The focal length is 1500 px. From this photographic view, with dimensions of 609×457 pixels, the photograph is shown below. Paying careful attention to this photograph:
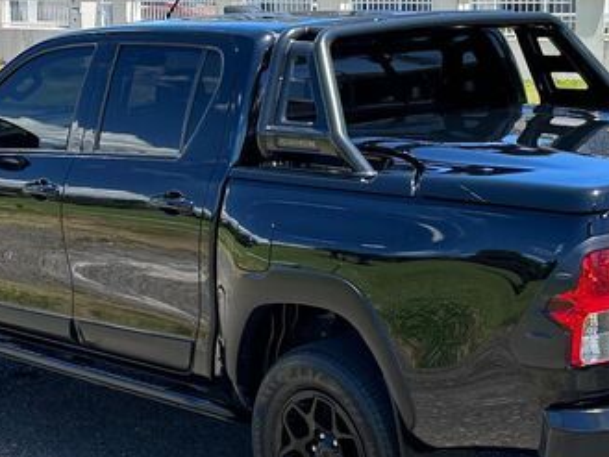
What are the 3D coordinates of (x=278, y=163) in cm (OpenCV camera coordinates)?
(-9, -22, 520)

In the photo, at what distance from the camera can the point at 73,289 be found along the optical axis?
5.98 metres

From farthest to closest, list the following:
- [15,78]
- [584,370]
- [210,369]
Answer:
1. [15,78]
2. [210,369]
3. [584,370]

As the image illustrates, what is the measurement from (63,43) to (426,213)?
2290 mm

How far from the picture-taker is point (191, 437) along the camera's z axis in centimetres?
645

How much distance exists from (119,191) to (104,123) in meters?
0.38

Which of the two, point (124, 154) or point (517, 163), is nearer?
point (517, 163)

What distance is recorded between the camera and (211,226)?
5.29 meters

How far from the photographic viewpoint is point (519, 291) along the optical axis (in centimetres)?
429

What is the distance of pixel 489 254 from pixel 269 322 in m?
1.14

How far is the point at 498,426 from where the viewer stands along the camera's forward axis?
4.43m

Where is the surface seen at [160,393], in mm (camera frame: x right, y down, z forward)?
(-537, 614, 5603)

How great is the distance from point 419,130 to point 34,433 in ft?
7.32

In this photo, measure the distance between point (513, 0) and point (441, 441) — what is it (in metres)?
22.9

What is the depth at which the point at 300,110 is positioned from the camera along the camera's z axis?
205 inches

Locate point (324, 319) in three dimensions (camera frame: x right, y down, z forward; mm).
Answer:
(71, 315, 5202)

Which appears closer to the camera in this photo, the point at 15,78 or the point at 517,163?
the point at 517,163

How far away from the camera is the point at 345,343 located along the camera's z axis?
16.3 ft

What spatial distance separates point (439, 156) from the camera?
4.96 m

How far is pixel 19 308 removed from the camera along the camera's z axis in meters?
6.30

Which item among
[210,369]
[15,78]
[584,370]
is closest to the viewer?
[584,370]

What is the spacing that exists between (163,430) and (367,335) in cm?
208
